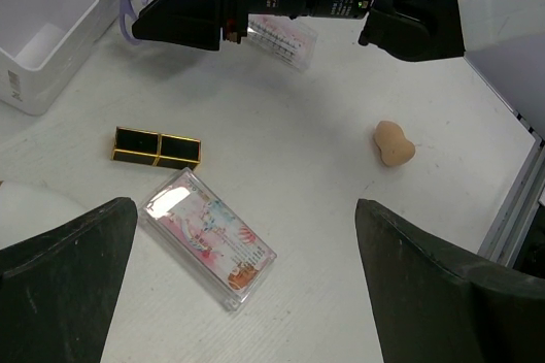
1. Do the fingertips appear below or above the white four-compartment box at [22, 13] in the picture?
below
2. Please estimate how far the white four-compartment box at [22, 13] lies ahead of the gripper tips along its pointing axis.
about 21.1 centimeters
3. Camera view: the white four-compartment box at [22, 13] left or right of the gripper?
left
